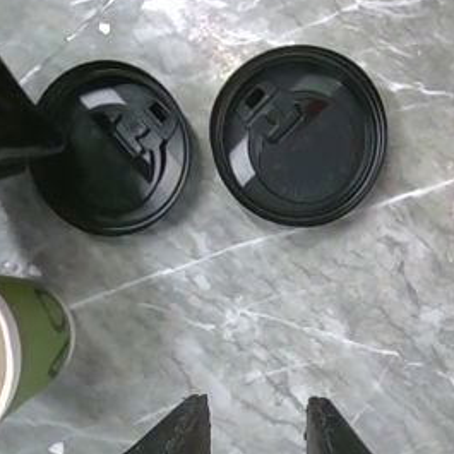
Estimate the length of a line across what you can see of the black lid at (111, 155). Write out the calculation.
Actual size ≈ 9.3 cm
Edge pixels: (100, 235), (124, 64)
Size in pixels = √((124 - 100)² + (235 - 64)²) = 173 px
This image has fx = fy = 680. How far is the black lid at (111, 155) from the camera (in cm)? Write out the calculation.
Distance = focal length × actual size / size in pixels = 680 × 9.3 / 173 = 36.6 cm
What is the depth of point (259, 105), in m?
0.358
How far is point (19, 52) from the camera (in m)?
0.379
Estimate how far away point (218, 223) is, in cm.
38.4
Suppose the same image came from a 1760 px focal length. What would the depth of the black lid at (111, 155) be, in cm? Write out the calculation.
Distance = focal length × actual size / size in pixels = 1760 × 9.3 / 173 = 94.6 cm
